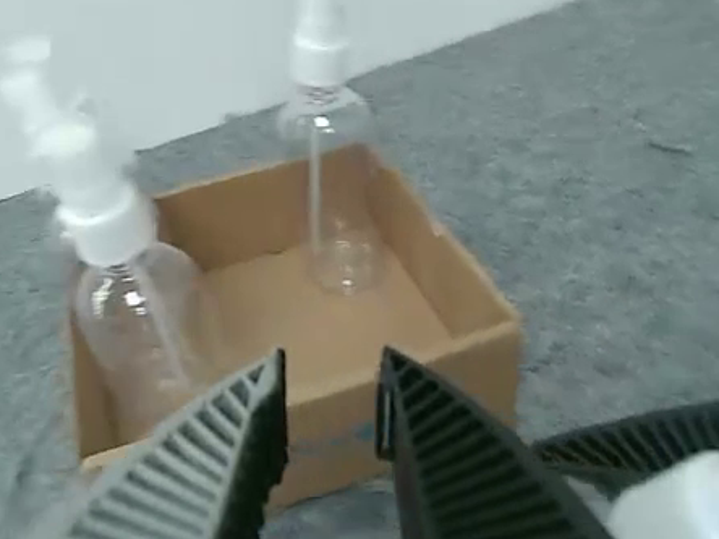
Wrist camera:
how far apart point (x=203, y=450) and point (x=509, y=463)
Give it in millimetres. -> 41
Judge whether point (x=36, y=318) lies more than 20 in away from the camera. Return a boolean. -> false
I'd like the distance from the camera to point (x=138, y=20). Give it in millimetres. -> 478
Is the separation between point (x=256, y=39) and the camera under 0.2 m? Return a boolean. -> false
